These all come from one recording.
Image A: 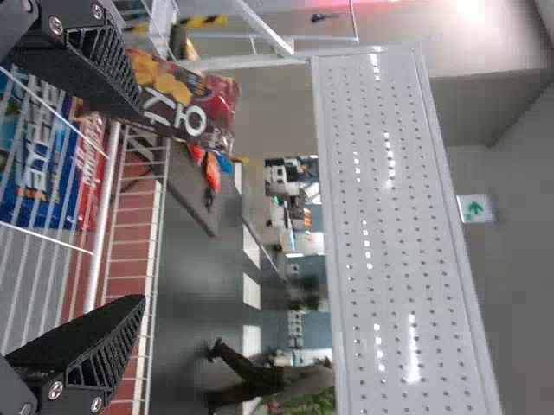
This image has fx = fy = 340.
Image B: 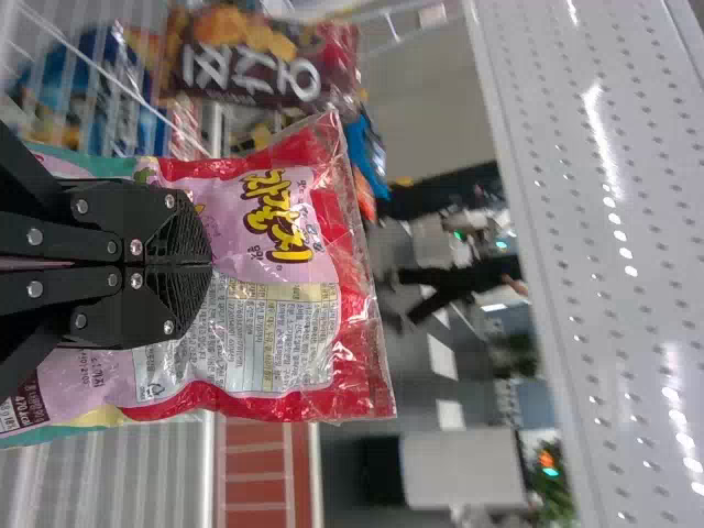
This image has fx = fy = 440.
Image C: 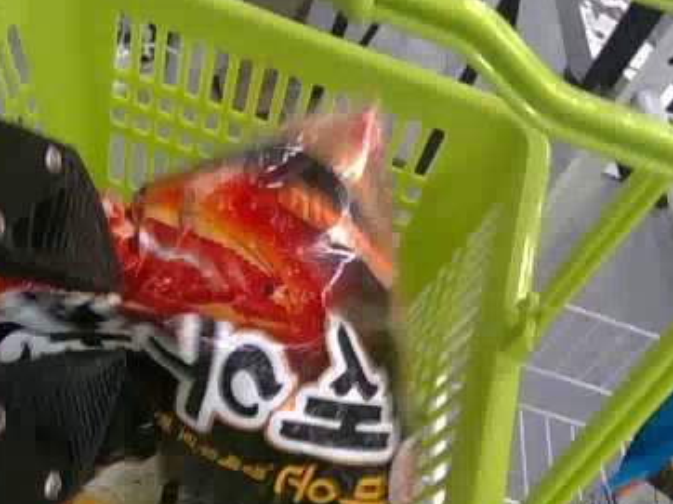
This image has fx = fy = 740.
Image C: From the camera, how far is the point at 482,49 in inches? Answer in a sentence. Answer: The point at 482,49 sits 4.7 inches from the camera.
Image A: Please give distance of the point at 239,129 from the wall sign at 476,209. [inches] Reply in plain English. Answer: Straight-line distance, the point at 239,129 to the wall sign at 476,209: 68.3 inches.
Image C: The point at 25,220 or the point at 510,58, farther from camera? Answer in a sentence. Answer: In terms of distance to the camera, between the point at 25,220 and the point at 510,58 the larger belongs to the point at 25,220.
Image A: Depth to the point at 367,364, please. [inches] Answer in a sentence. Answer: Looking through the camera, the point at 367,364 is about 16.7 inches away.
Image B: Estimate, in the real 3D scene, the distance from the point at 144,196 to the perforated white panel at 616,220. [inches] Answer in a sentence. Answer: The direct distance between the point at 144,196 and the perforated white panel at 616,220 works out to 14.5 inches.
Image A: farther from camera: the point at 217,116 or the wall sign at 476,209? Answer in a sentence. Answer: Measured from the camera, the farther of the point at 217,116 and the wall sign at 476,209 is the wall sign at 476,209.
